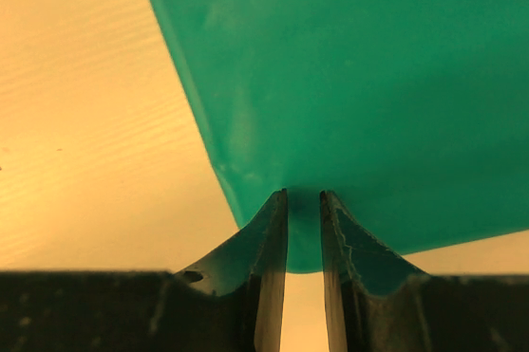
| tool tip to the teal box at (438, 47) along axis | 6.3 centimetres |
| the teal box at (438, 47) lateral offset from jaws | right: 5.7 centimetres |
